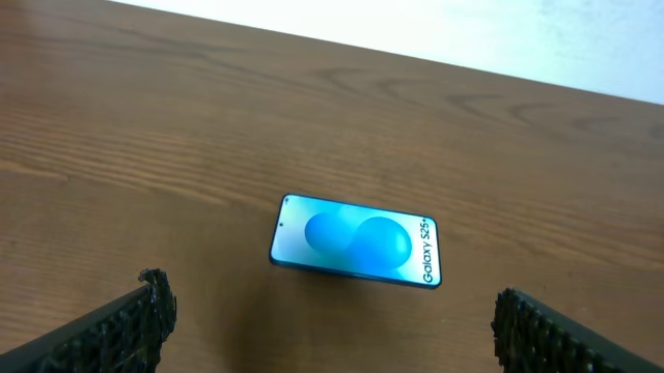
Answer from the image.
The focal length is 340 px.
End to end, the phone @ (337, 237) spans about 6 in.
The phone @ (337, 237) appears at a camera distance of 12 in.
